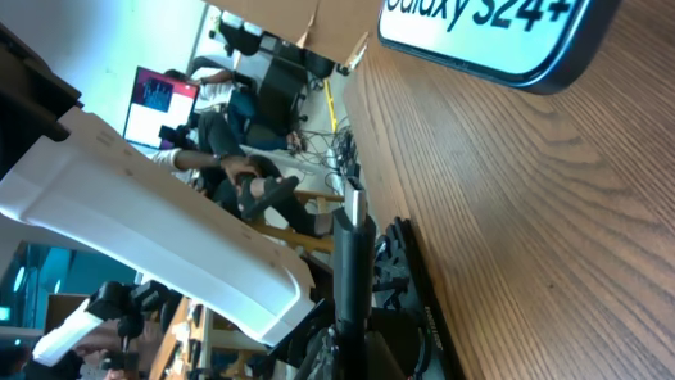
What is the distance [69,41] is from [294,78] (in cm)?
180.5

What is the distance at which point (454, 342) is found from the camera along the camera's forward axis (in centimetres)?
38.5

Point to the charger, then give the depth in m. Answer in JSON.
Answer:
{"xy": [353, 247], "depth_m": 0.080}

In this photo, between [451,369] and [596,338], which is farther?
[451,369]

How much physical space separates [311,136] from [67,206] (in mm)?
3287

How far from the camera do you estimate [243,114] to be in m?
3.58

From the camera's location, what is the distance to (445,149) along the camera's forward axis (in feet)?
1.56

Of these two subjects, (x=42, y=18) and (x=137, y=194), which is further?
(x=42, y=18)

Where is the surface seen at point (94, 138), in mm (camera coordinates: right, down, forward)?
(-138, -30, 244)

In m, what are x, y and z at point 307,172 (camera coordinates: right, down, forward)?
(-0.218, -0.128, 3.116)

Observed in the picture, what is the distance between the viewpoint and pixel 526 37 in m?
0.07

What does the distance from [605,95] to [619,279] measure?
5.56 inches

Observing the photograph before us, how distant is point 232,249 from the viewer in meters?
0.28

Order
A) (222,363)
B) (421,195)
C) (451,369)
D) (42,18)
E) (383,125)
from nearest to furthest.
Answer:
(451,369), (421,195), (383,125), (222,363), (42,18)

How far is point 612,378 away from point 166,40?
3969 mm

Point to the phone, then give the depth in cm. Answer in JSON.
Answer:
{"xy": [493, 7], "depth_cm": 8.1}

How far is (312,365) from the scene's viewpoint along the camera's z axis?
0.07 metres

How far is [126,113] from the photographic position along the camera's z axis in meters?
2.70

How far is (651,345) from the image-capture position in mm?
238
